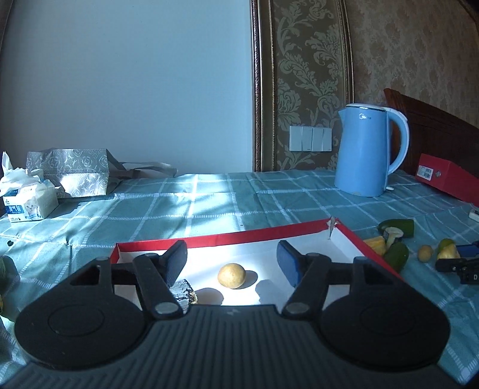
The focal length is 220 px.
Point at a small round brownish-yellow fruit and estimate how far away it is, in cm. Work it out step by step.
Pixel: (232, 276)
Edges: (218, 272), (245, 278)
Apparent size = √((245 − 218)² + (278 − 272)²) = 28 px
True size ≈ 3.0 cm
Distance from the camera = focal length × true size ÷ apparent size = 220 × 3.0 ÷ 28 = 23.6 cm
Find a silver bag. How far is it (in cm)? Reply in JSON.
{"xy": [90, 172], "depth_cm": 49.1}
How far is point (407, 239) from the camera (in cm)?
30.2
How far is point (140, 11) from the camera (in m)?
0.593
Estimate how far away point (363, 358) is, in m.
0.035
